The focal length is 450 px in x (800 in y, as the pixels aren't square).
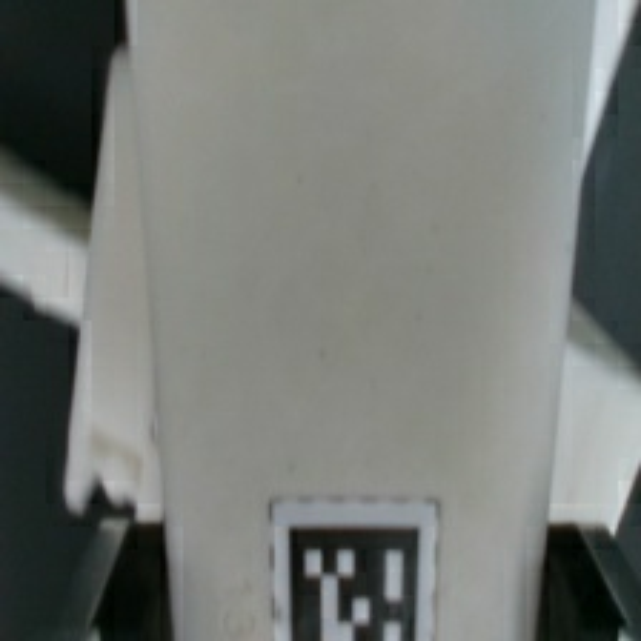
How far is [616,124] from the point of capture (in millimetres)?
217

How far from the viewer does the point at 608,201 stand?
0.731 feet

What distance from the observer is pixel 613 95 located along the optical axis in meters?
0.214

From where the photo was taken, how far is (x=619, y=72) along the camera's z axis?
212 mm

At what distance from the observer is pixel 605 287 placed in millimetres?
229

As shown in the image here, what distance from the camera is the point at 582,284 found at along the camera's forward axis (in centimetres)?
22.8

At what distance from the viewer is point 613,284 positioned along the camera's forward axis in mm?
229
